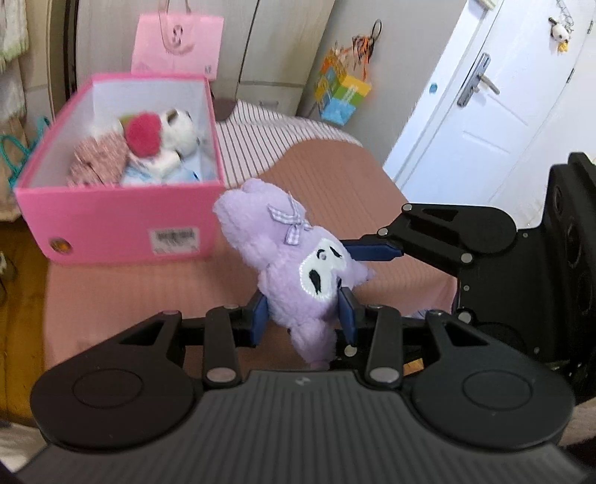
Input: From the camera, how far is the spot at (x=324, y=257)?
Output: approximately 0.161 m
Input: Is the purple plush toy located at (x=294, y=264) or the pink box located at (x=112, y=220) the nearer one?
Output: the purple plush toy
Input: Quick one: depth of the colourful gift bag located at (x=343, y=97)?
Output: approximately 0.880 m
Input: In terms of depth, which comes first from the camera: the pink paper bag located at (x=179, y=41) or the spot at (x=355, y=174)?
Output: the spot at (x=355, y=174)
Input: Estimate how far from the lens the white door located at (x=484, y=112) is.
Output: approximately 0.817 m
